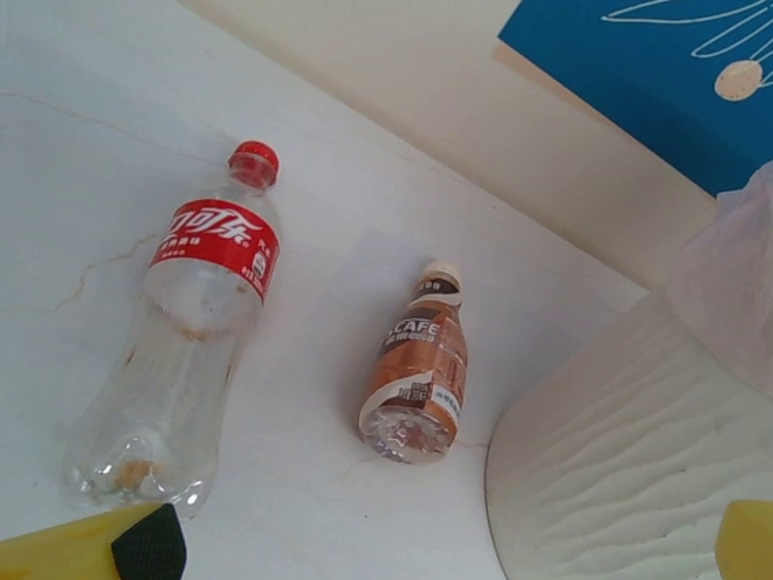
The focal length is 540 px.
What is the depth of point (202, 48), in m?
0.440
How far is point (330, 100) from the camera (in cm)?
49.6
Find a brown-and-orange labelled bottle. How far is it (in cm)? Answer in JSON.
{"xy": [409, 417], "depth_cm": 30.3}
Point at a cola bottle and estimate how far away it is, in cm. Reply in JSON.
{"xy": [144, 444], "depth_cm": 24.2}
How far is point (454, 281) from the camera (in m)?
0.408
